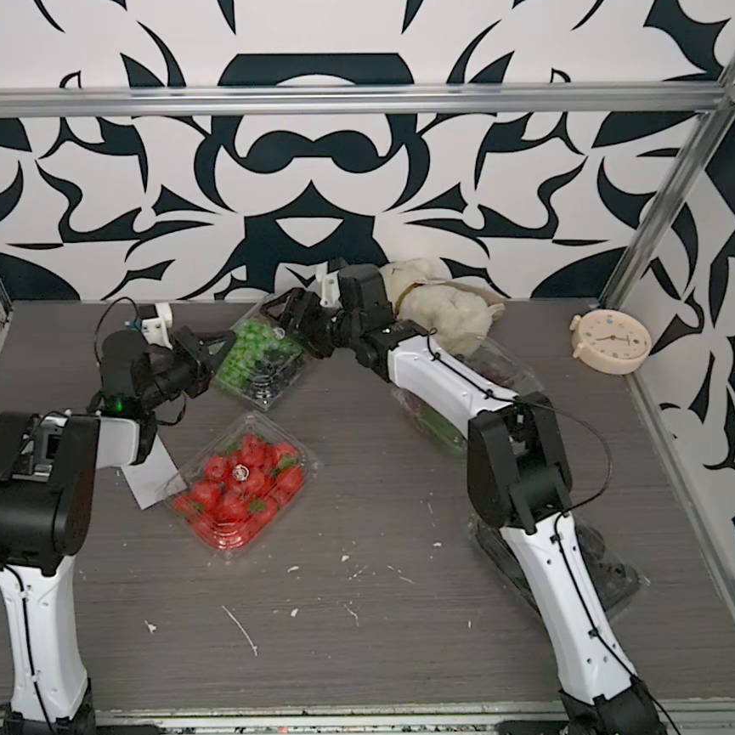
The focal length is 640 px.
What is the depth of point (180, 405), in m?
0.895
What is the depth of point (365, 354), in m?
0.844
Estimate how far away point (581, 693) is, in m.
0.666
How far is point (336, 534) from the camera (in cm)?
94.1
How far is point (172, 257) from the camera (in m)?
1.195
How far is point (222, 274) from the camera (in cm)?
122.6
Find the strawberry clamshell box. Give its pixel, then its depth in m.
(257, 475), 0.914 m
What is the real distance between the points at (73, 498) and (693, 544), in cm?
90.2
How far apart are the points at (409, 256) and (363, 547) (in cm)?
55.3
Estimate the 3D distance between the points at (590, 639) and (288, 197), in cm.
77.9
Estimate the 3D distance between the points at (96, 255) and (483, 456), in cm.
81.3
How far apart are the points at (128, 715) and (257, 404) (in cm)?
45.6
